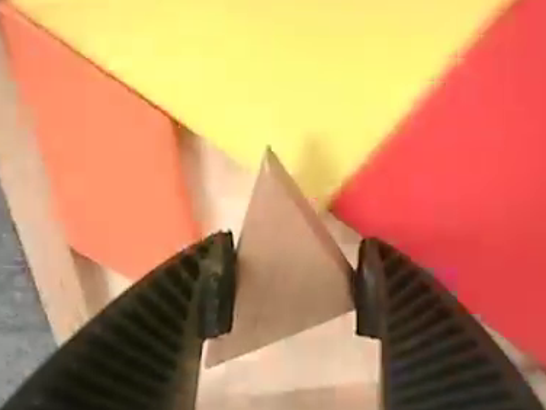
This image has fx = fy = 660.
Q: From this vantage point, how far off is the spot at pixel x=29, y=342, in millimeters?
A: ~162 millimeters
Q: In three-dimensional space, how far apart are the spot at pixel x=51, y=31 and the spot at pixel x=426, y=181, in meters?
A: ~0.077 meters
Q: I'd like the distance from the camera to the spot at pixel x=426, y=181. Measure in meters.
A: ~0.132 meters
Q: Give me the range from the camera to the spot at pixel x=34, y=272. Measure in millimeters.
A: ~142 millimeters
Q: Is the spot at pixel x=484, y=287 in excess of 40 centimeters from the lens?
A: no
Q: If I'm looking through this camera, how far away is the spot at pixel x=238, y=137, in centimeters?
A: ~12.6 centimeters
